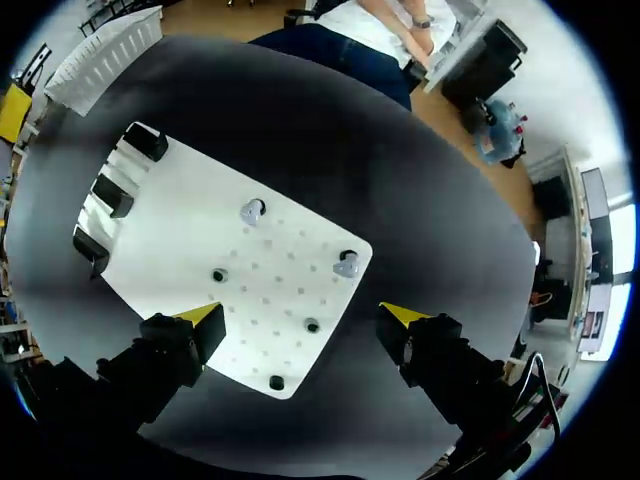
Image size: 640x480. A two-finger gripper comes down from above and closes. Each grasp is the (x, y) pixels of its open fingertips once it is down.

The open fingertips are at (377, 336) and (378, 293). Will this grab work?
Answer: No

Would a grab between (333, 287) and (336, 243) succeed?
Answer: Yes

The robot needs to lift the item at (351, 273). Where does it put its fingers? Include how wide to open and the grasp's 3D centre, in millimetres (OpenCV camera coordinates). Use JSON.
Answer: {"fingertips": [[338, 290], [339, 241]], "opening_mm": 38, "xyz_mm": [24, 25, 161]}

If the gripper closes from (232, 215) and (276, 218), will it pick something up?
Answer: Yes

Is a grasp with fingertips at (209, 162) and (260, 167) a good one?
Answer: No

